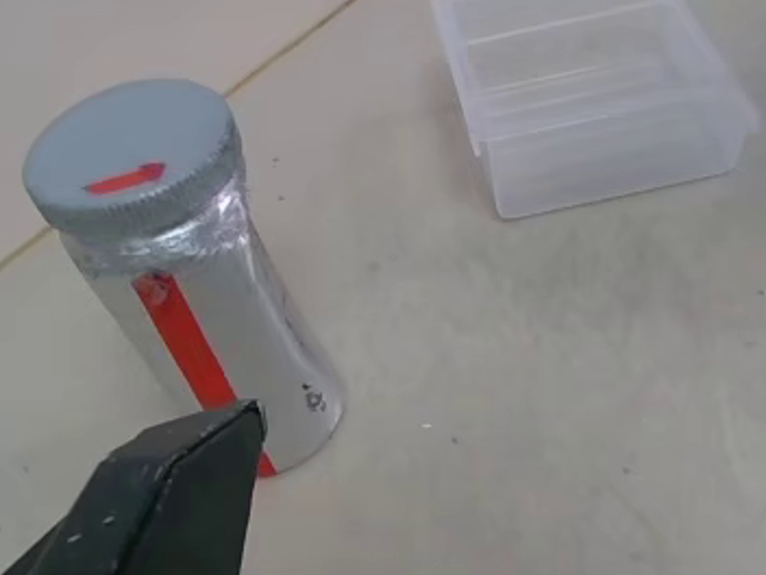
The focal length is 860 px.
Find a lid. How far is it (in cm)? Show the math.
Location: (136, 157)
Opposite edges: (32, 200), (232, 119)
Size in the image = √((232 − 32)² + (200 − 119)²) = 216 px
True size ≈ 4.8 cm
Distance from the camera = focal length × true size ÷ size in the image = 860 × 4.8 ÷ 216 = 19.1 cm
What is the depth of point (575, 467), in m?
0.245
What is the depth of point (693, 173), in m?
0.311
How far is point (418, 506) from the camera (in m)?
0.244
